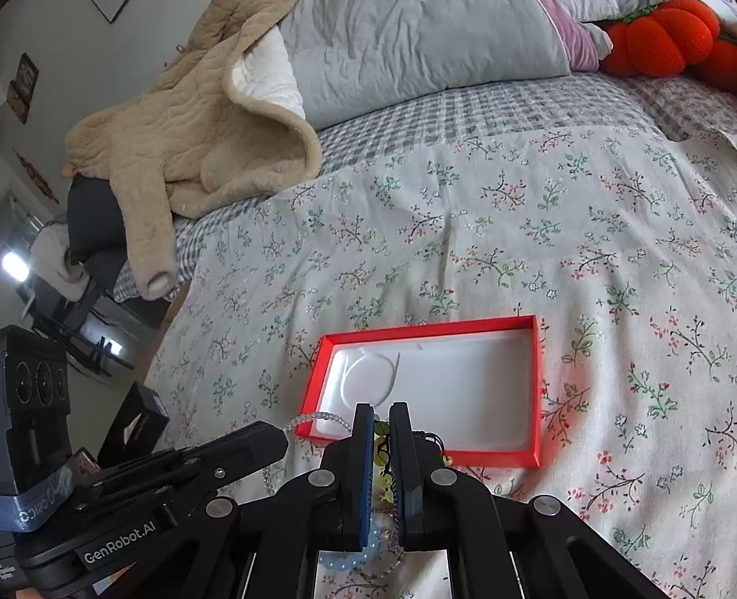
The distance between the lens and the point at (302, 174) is 52.0 cm.
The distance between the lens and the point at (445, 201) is 40.5 cm.
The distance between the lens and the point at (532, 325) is 20.5 cm.
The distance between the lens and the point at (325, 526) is 6.2 cm.
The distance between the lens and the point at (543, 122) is 37.1 cm.
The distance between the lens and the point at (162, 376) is 49.6 cm.
